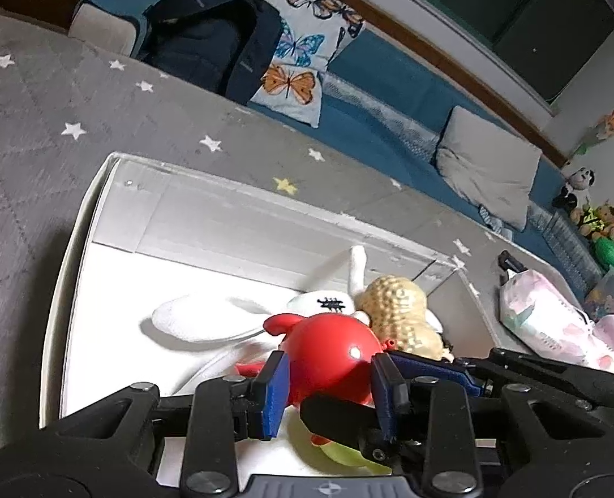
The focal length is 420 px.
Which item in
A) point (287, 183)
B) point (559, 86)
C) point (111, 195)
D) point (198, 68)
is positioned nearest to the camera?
point (111, 195)

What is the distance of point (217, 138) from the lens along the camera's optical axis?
1.357 feet

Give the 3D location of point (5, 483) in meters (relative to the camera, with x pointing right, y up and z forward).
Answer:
(-0.052, -0.039, 0.049)

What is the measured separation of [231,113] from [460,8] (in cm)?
247.3

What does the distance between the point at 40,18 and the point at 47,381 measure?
7.624ft

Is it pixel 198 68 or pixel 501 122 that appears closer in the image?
pixel 198 68

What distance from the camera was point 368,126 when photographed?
1748 millimetres

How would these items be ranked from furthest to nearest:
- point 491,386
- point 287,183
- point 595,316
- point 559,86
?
point 559,86, point 595,316, point 287,183, point 491,386

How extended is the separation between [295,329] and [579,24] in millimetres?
3253

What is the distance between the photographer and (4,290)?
18.7 centimetres

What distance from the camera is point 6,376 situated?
159mm

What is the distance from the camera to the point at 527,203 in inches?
78.53

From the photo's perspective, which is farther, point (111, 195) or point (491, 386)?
point (111, 195)

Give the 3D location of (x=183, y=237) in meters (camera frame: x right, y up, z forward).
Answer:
(-0.075, 0.007, 0.250)

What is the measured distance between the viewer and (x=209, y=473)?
0.06 metres

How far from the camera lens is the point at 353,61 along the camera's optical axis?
1.68 metres

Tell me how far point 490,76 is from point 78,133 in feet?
8.74

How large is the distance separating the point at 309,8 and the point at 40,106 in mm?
1340

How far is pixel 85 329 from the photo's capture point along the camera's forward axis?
19.8cm

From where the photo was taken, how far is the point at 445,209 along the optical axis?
2.038 feet

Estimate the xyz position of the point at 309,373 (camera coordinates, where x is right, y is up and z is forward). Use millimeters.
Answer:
(1, -48, 160)

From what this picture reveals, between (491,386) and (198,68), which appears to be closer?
(491,386)

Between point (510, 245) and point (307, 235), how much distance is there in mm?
550
